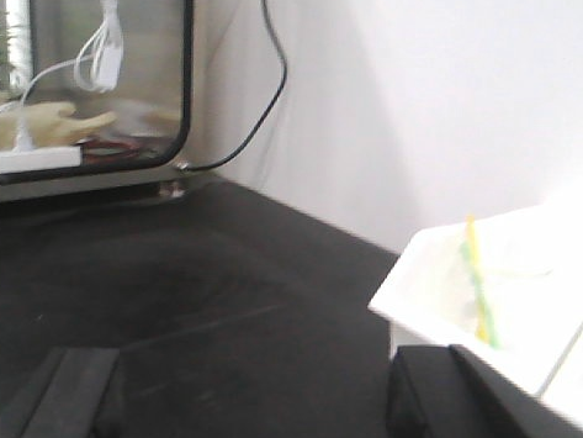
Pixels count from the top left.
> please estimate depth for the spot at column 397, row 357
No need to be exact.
approximately 11 cm
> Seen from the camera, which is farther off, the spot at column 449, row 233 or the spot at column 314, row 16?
the spot at column 314, row 16
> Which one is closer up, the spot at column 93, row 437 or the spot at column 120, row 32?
the spot at column 93, row 437
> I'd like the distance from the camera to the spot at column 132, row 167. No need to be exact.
approximately 93 cm
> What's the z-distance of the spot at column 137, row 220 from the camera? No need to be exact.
approximately 87 cm
